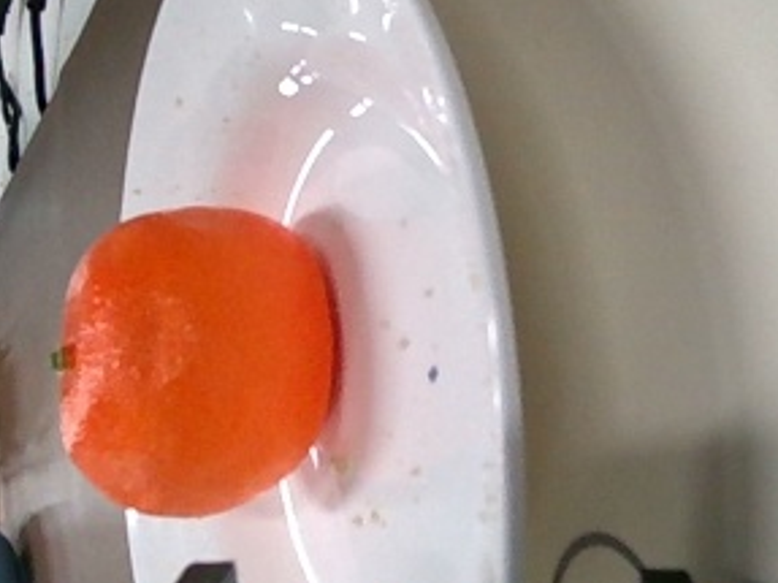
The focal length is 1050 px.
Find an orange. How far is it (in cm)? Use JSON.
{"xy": [199, 313], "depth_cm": 23.1}
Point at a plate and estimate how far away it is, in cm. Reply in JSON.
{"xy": [302, 98], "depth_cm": 26.1}
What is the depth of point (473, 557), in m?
0.208
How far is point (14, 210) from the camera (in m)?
0.771
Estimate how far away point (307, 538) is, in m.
0.274
